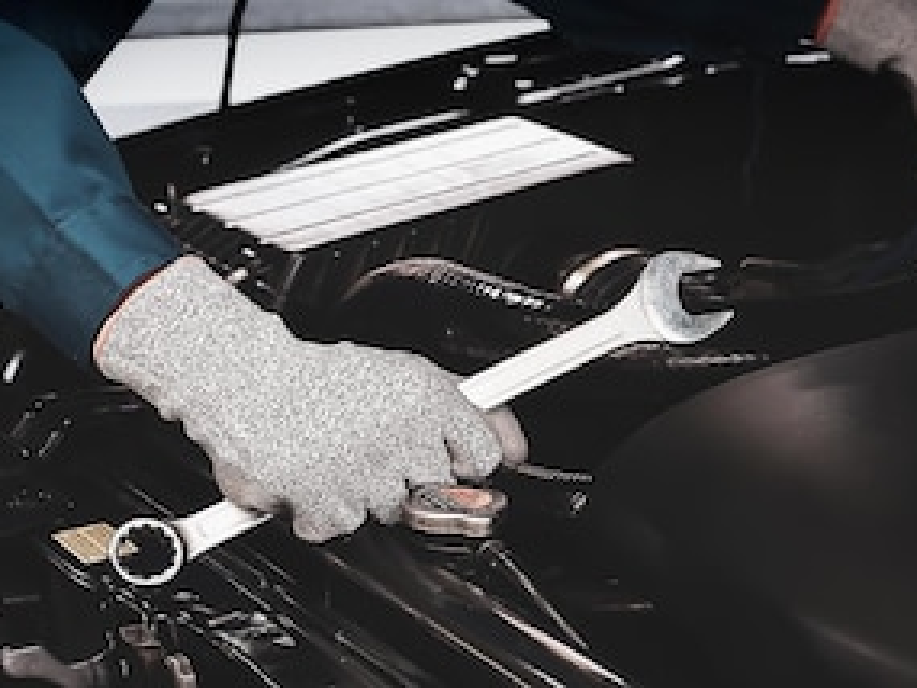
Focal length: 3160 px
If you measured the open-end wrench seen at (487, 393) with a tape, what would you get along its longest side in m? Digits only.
0.29

